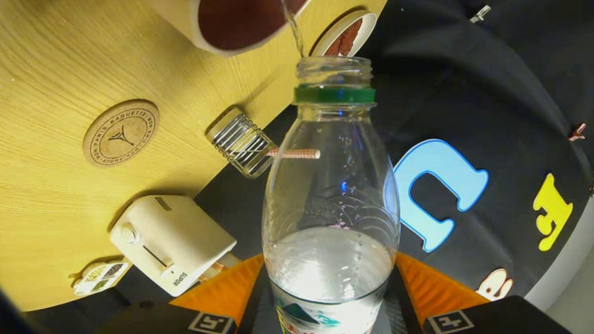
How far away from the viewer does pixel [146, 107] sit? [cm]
Its depth is about 23.9 centimeters.
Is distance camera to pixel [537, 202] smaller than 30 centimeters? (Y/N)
N
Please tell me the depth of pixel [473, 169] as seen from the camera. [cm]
I'd say 68.0 centimeters.
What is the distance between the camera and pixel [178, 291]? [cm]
It's roughly 31.1 centimeters from the lens.
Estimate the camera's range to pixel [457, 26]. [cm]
Roughly 66.8 centimeters from the viewpoint.
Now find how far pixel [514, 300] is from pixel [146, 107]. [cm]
Roughly 32.4 centimeters.
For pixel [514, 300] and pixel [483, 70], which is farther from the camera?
It's pixel [483, 70].
